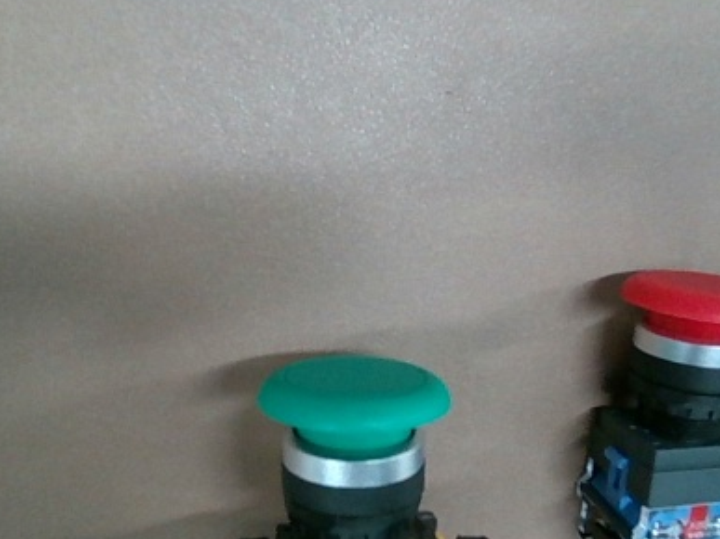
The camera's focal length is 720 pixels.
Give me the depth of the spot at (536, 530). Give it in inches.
Somewhere near 7.4 in.
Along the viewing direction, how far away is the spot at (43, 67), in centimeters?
Roughly 14.8 cm.
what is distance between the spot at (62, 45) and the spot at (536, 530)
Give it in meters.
Somewhere around 0.161 m.
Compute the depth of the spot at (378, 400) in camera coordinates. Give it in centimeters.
About 13.3 cm.
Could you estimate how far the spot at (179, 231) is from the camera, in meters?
Close to 0.158 m.
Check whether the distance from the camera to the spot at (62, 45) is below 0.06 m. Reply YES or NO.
NO
